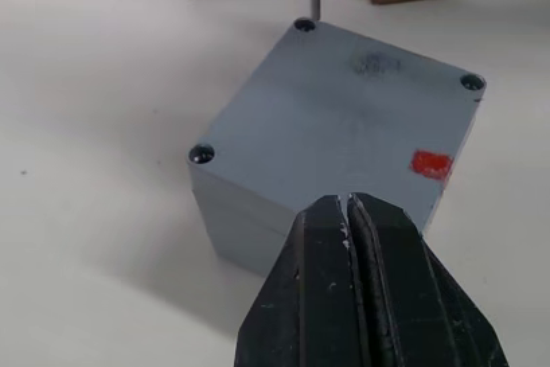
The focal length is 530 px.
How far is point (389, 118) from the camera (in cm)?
17.0
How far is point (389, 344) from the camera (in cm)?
6.1
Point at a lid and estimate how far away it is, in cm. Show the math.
Pixel: (352, 113)
Opposite edges: (234, 99), (447, 179)
Span in pixels = sqrt((447 - 234)^2 + (179 - 99)^2) = 228 px
Actual span ≈ 7.1 cm
Depth = focal length * actual span / span in pixels = 530 * 7.1 / 228 = 16.5 cm
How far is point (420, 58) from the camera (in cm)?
18.2
